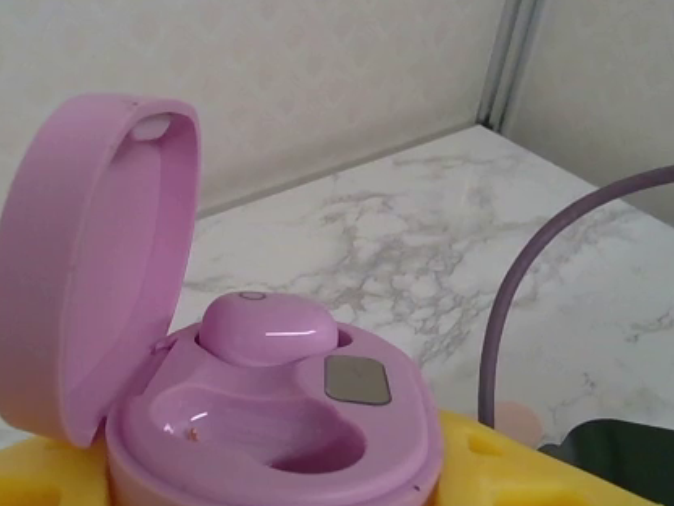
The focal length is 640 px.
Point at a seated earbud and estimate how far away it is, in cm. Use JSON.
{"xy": [248, 330], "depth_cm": 9.1}
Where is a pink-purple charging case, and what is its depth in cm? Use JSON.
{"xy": [274, 497], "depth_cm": 6.0}
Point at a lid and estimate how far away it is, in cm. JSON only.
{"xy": [89, 156], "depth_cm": 6.1}
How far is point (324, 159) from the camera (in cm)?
76.7
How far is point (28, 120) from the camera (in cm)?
52.2
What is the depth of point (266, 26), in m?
0.608
